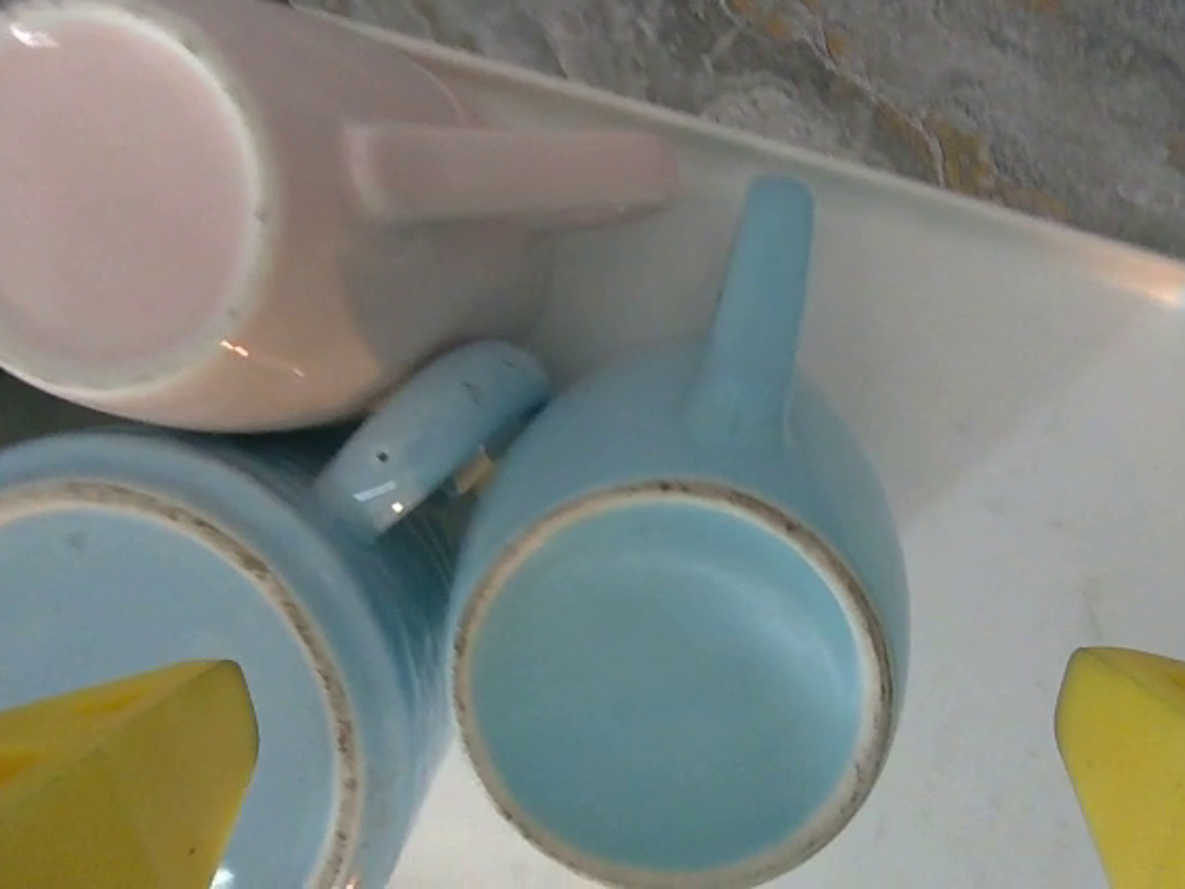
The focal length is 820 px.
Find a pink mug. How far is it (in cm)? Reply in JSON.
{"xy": [246, 211], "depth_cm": 10.4}
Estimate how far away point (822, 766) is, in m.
0.104
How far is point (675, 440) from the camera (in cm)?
10.6
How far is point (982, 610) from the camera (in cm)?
20.3
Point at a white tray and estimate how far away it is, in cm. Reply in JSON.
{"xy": [1080, 410], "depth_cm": 19.6}
